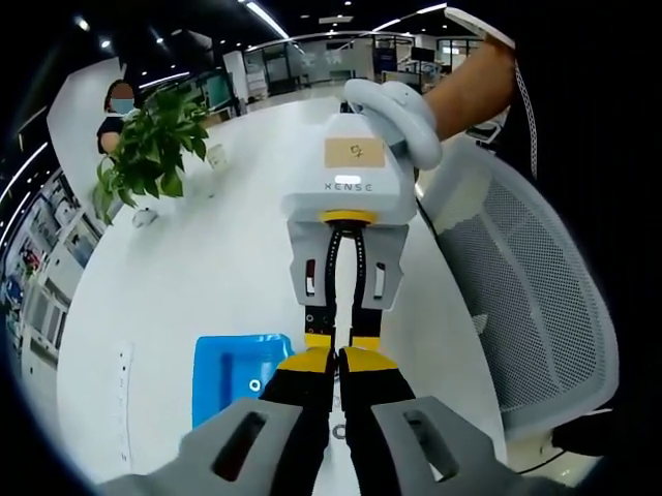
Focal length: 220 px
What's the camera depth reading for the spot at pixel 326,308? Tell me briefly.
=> The spot at pixel 326,308 sits about 157 mm away.
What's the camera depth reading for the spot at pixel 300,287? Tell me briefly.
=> The spot at pixel 300,287 sits about 159 mm away.
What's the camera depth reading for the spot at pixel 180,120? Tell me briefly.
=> The spot at pixel 180,120 sits about 361 mm away.
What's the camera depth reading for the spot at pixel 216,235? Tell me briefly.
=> The spot at pixel 216,235 sits about 411 mm away.
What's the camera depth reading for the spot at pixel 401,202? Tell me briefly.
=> The spot at pixel 401,202 sits about 92 mm away.
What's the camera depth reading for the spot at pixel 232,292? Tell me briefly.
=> The spot at pixel 232,292 sits about 314 mm away.
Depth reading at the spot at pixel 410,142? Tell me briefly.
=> I'd estimate 89 mm.
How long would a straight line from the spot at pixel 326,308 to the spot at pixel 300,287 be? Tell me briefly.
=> About 24 mm, straight-line.
